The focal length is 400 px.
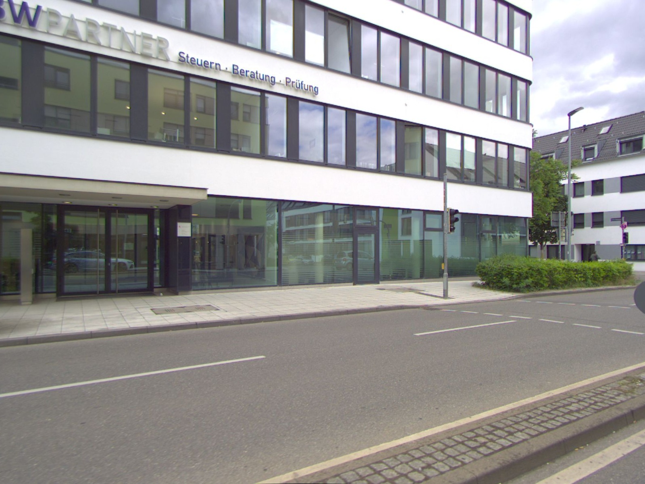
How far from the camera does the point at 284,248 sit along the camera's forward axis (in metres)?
14.7

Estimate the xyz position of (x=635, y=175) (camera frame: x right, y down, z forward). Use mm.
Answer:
(25730, -5266, 33865)

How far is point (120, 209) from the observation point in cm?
1301

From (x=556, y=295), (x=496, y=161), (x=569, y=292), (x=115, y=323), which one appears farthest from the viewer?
(x=496, y=161)

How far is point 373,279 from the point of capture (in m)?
17.1

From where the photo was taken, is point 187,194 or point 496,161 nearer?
point 187,194

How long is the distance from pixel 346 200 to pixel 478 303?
6.18m

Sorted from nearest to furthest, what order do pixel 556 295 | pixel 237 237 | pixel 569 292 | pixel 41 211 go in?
pixel 41 211 < pixel 556 295 < pixel 569 292 < pixel 237 237

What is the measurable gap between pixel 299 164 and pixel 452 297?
7.20 metres

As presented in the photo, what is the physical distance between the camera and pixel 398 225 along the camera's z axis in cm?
5775

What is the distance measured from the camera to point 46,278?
12.0 meters

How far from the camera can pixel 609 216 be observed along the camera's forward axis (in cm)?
3267

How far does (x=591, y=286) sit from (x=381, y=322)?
13.5 meters

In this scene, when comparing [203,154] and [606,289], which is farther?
[606,289]

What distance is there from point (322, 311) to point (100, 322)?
525cm

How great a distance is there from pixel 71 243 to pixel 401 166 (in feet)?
43.2

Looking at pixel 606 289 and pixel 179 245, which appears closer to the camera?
pixel 179 245

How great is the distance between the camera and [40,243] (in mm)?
11934

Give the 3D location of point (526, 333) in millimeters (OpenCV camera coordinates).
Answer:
(3805, 1644, 7565)

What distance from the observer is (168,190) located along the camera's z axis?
35.4 ft

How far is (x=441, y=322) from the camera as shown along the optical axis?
9.15 meters

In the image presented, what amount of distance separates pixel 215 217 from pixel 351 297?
2595 centimetres

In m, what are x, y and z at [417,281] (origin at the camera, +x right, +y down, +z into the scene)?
(4.36, 1.75, 18.45)
